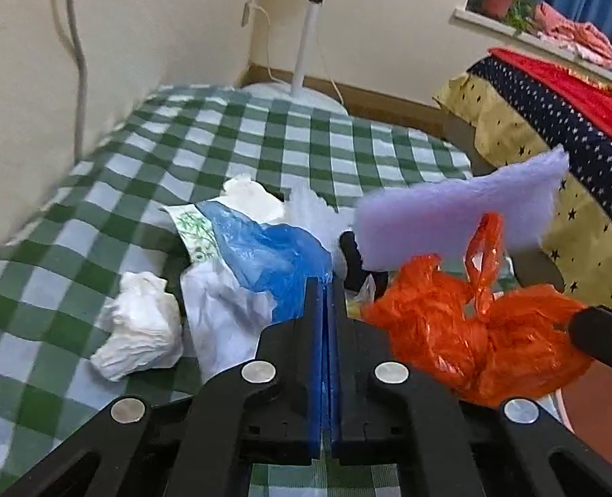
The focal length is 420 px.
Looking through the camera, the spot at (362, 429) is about 0.073 m away.
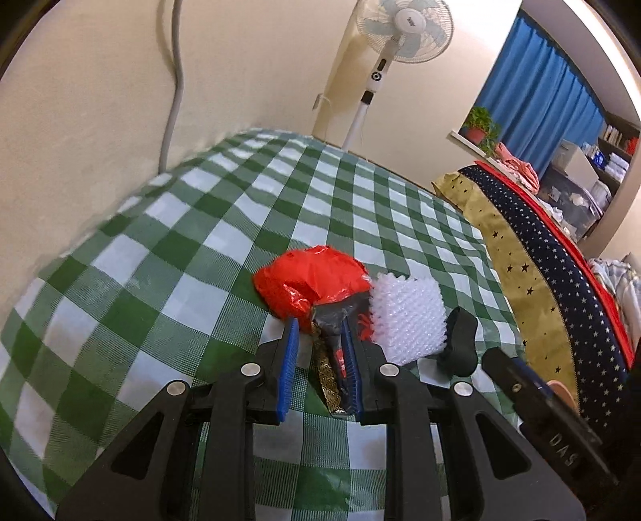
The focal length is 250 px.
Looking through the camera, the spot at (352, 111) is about 1.195 m away.
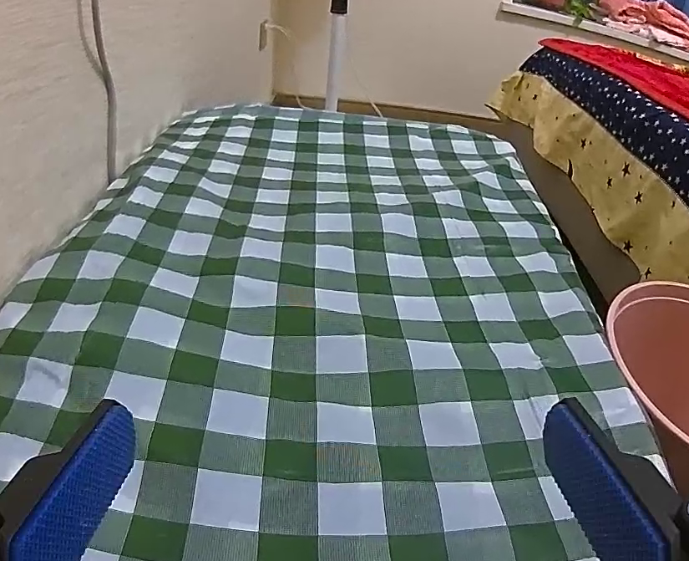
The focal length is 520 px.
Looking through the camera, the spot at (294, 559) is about 0.207 m away.
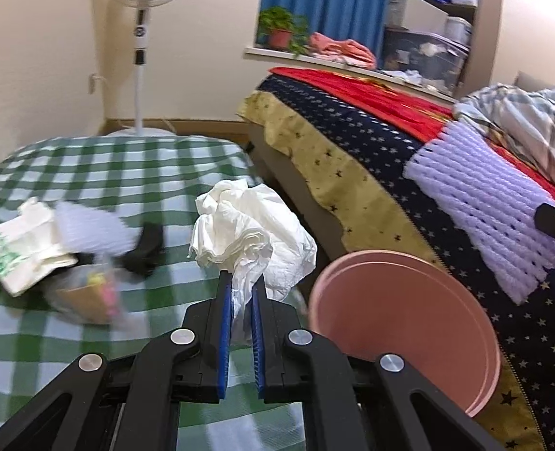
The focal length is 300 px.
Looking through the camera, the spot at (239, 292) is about 0.116 m away.
